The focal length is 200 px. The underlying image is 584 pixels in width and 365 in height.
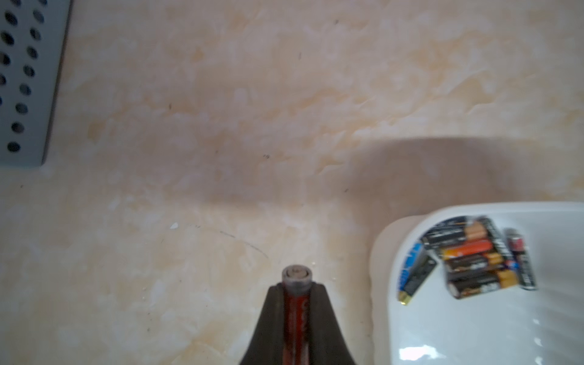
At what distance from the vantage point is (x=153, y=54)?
0.19m

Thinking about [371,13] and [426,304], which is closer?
[426,304]

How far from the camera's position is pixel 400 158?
188 millimetres

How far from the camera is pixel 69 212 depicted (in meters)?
0.18

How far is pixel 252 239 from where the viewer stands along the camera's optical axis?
0.18 metres

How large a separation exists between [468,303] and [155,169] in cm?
29.7

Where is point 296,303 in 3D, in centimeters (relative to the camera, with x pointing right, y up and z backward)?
(0.1, -4.4, -7.8)

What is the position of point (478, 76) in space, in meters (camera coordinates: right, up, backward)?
(0.177, 0.093, -0.195)

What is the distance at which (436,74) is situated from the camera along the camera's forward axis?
19.5 cm

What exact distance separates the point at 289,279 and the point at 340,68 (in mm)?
184

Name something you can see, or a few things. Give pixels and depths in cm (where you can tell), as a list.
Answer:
- storage box (384, 252)
- red battery (295, 276): 8.1 cm

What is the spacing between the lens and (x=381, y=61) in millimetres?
196

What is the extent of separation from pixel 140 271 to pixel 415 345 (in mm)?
243

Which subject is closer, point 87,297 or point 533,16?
point 87,297

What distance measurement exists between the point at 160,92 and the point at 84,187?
105 mm

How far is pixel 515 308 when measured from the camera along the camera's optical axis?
0.18 metres

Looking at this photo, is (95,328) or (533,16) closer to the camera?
(95,328)

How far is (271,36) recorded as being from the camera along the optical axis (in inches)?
7.74
